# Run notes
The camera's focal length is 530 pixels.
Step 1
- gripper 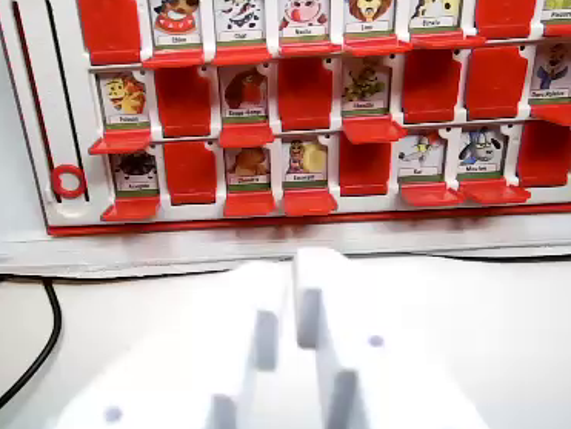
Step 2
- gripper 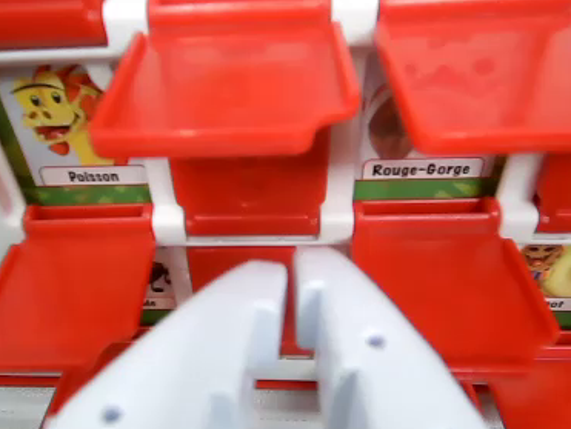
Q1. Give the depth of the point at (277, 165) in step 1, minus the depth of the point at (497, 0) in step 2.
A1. 22.4 cm

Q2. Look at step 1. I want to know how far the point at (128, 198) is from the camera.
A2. ~29.8 cm

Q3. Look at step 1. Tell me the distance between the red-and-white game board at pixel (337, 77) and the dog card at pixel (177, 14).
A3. ~8.7 cm

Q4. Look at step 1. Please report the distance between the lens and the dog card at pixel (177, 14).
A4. ~26.0 cm

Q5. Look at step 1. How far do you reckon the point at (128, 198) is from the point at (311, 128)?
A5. ~11.1 cm

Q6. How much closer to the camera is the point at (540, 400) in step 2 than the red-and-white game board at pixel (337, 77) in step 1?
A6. 15.9 cm

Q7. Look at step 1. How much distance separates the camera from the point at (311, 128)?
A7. ~28.5 cm

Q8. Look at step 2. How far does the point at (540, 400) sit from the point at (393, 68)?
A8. ~8.9 cm

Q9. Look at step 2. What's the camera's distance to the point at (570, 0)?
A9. ~7.3 cm

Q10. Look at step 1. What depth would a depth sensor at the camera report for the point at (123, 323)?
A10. ~30.2 cm

